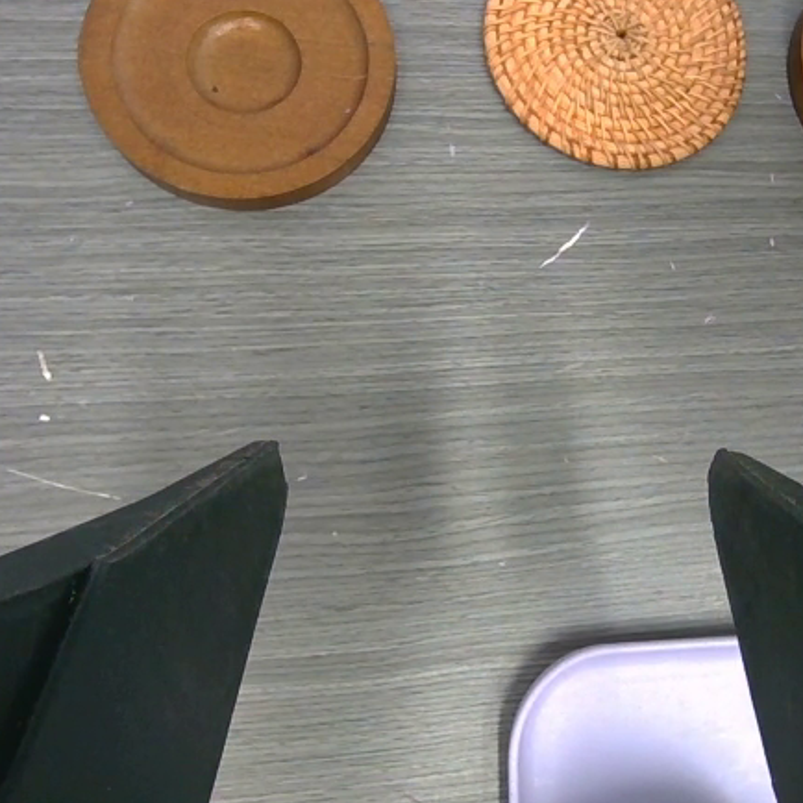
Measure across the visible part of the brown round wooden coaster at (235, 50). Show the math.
Physical size ≈ 10.9 cm
Edge pixels: (80, 70), (395, 70)
Size in the image = 395 − 80 = 315 px
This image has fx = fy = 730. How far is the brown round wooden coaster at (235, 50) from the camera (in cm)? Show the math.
Depth = focal length × physical size / size in the image = 730 × 10.9 / 315 = 25.3 cm
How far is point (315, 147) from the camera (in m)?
0.257
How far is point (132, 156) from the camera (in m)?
0.246
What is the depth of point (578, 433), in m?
0.263
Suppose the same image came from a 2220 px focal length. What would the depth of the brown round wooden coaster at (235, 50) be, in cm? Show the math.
Depth = focal length × physical size / size in the image = 2220 × 10.9 / 315 = 76.8 cm
